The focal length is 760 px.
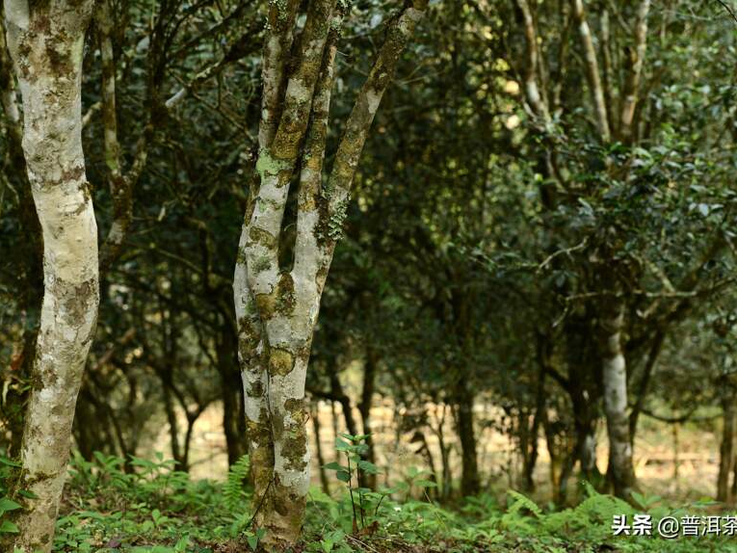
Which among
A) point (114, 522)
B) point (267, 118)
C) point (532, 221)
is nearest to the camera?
point (267, 118)

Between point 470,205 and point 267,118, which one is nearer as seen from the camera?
point 267,118

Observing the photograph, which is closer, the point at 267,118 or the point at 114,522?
the point at 267,118

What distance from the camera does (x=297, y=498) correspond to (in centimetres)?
403

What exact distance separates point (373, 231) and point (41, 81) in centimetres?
647

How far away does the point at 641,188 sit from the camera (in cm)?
603

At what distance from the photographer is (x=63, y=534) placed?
437cm

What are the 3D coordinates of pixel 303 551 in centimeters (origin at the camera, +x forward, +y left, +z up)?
(409, 35, -149)

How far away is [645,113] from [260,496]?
6.46 metres

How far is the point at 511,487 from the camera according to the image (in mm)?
10780

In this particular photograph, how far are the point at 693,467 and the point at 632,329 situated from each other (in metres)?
8.87

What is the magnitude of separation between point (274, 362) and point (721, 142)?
6.85m

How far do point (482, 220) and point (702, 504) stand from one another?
484 cm

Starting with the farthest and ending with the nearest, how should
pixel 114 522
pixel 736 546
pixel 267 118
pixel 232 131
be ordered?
1. pixel 232 131
2. pixel 736 546
3. pixel 114 522
4. pixel 267 118

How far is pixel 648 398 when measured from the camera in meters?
12.5

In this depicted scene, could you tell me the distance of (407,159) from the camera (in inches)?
372

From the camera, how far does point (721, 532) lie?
6036mm

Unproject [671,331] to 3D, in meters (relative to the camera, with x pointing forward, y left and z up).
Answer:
(9.75, -3.91, -0.71)

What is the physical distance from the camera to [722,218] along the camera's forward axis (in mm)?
6697

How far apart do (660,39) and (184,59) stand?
202 inches

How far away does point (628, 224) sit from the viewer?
6.48 meters

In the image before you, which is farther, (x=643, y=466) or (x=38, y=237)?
(x=643, y=466)

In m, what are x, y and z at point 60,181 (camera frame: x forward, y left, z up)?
(3.33, 1.36, 0.42)
